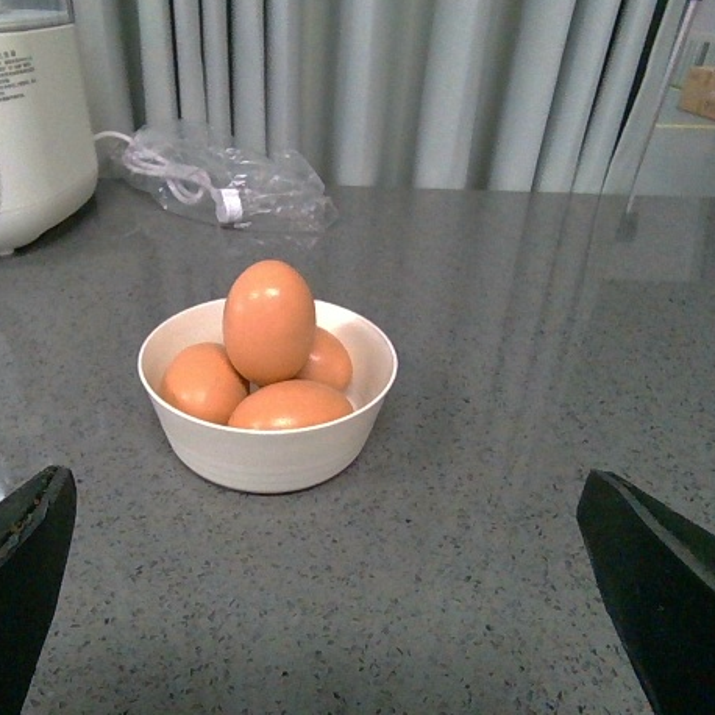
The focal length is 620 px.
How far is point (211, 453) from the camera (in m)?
0.25
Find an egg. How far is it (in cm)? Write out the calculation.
Position in the image: (270, 317)
Endpoints: (268, 259), (268, 383)
Size in pixels = 383 − 259 = 124 px
Physical size ≈ 5.4 cm
Depth = focal length × physical size ÷ size in pixels = 620 × 5.4 ÷ 124 = 27.0 cm
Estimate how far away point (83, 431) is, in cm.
30.8
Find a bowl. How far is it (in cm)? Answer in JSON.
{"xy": [288, 461], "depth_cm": 24.9}
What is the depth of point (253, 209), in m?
0.55
